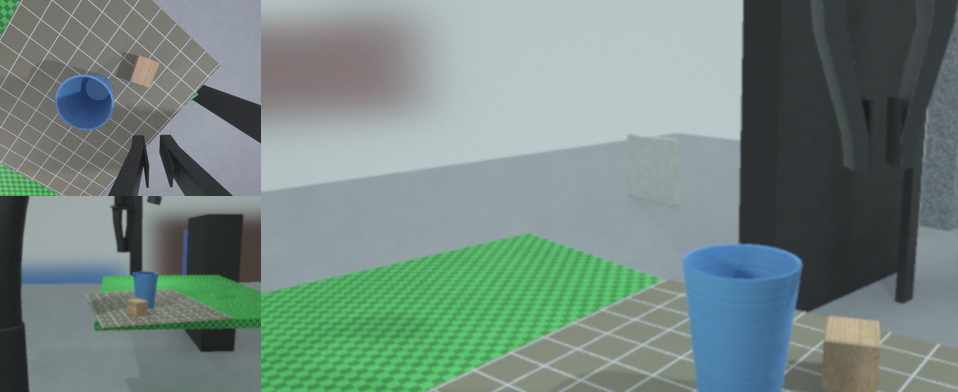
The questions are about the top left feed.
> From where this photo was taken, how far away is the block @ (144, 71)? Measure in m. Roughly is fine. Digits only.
0.27
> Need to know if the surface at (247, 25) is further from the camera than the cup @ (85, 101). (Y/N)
Y
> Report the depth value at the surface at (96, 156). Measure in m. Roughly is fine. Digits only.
0.36
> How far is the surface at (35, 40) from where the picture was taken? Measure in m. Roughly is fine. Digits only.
0.29
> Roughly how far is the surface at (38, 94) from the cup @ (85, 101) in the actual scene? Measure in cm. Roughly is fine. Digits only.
11
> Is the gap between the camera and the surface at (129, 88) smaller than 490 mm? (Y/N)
Y
